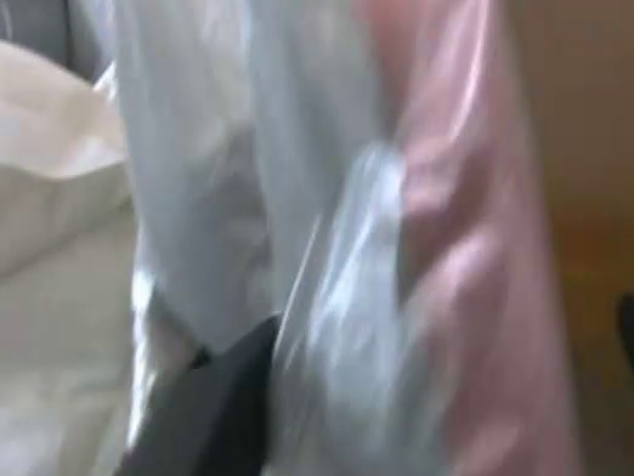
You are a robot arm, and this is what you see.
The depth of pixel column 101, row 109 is 15.9 in.
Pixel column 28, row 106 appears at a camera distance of 14.6 in.
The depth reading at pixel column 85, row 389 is 16.1 in.
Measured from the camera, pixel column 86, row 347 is 16.3 in away.
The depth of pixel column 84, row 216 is 16.2 in.
